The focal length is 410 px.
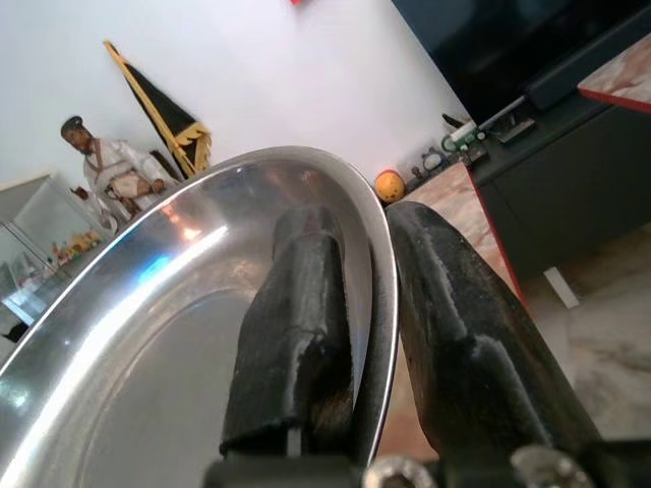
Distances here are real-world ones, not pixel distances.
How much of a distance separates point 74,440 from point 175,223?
108mm

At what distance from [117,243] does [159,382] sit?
0.258 feet

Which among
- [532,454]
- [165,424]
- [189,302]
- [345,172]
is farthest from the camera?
[189,302]

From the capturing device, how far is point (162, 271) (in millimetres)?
214

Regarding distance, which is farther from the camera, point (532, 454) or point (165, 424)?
point (165, 424)

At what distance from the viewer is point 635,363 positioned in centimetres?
97.4

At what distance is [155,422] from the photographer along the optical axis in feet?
0.533

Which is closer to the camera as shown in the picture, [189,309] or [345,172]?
[345,172]

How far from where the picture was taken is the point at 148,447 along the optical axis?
155 millimetres

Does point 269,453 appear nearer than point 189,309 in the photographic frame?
Yes

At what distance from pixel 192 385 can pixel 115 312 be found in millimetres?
83

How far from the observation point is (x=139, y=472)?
147mm

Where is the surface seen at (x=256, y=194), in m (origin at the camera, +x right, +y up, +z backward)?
(-0.030, 0.020, -0.179)

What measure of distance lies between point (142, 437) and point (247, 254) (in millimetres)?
84

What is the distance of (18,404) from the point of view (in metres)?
0.193

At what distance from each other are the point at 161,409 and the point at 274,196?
3.84 inches

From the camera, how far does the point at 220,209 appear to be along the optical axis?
0.197 m

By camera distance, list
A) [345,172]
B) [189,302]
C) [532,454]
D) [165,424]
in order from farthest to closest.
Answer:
[189,302]
[165,424]
[345,172]
[532,454]

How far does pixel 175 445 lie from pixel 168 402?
0.080 feet

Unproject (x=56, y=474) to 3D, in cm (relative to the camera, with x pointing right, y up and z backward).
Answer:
(-11.4, -9.9, -17.5)

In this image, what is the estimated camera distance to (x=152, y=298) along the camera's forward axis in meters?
0.213

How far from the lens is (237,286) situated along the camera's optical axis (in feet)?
0.592

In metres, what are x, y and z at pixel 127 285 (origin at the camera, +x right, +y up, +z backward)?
(-0.105, -0.024, -0.218)
